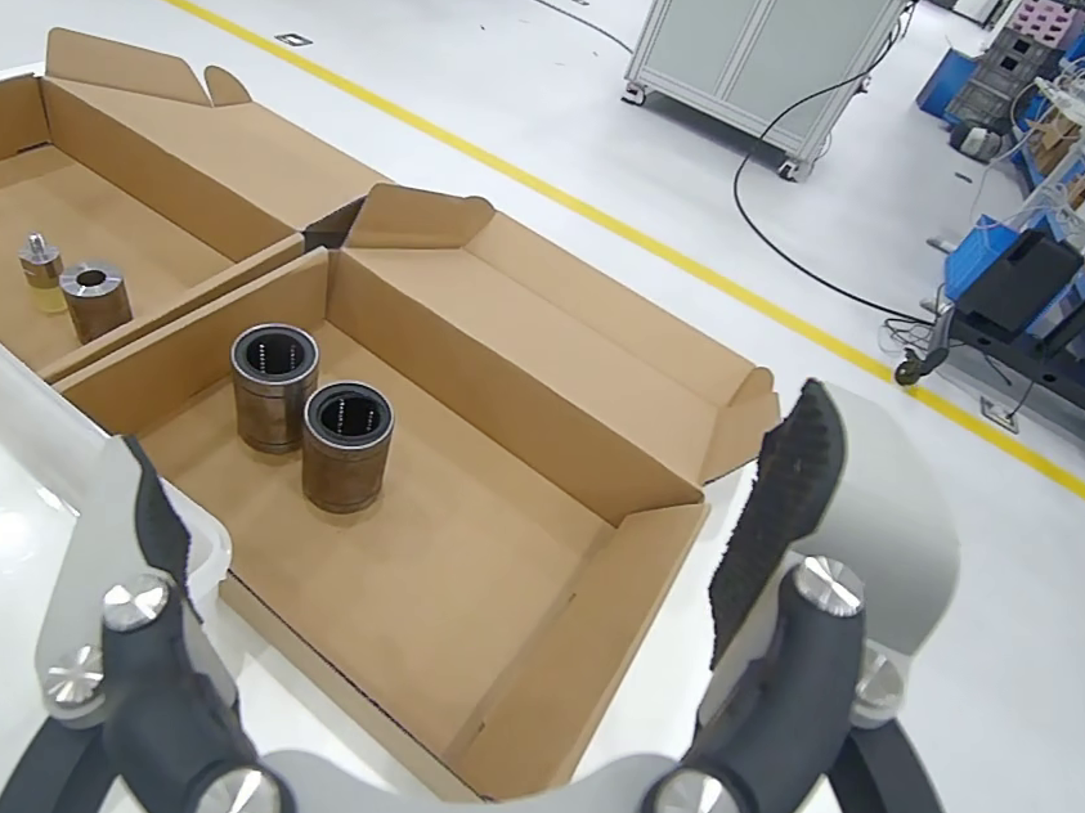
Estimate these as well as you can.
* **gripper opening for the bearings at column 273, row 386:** 46mm
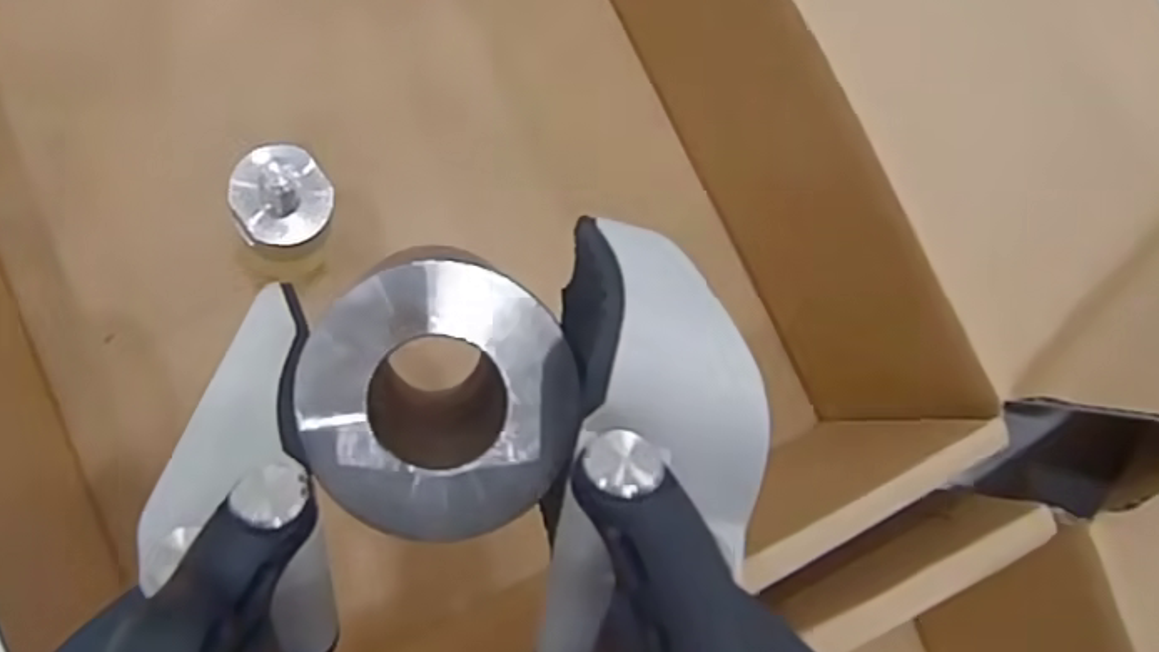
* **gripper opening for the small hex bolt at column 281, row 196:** 24mm
